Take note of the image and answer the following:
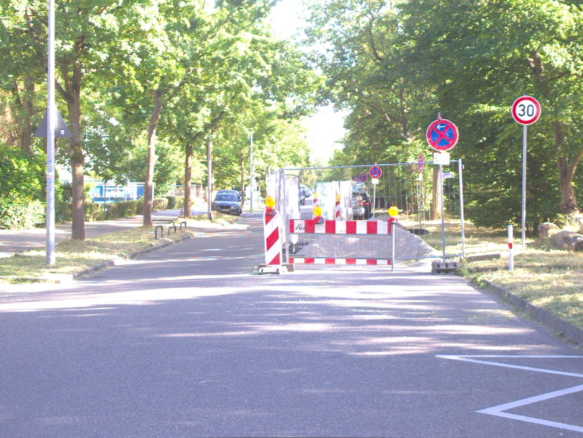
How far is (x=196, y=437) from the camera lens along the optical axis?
7.89 meters

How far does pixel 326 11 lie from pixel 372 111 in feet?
41.3

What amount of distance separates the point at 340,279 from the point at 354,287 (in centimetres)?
219

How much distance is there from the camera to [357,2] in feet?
168

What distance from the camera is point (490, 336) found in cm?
1328

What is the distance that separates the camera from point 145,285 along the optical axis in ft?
72.6

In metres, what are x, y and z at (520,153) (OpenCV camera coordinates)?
(6.55, -1.85, 35.72)

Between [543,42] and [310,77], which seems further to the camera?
[310,77]

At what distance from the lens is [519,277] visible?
19.7 m

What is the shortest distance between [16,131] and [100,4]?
24496mm

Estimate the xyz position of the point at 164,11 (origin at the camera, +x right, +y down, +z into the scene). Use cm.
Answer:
(-311, -501, 3048)

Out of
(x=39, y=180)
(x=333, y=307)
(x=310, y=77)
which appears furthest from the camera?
(x=310, y=77)

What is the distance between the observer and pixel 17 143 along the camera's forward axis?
48724 mm

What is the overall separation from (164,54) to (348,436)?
78.4 feet

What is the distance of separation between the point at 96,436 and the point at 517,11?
25.5 m

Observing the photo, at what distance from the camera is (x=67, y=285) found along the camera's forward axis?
74.6ft

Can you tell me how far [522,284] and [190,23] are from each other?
16.9 metres

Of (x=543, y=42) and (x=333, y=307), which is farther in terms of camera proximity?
(x=543, y=42)

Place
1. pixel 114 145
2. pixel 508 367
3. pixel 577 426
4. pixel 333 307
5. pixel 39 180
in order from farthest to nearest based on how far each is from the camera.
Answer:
pixel 114 145, pixel 39 180, pixel 333 307, pixel 508 367, pixel 577 426

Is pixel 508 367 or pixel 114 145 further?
pixel 114 145

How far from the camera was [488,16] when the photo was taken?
1352 inches

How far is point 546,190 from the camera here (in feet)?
122

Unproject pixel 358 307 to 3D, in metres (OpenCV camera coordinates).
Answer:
(0.89, 1.17, 16.54)
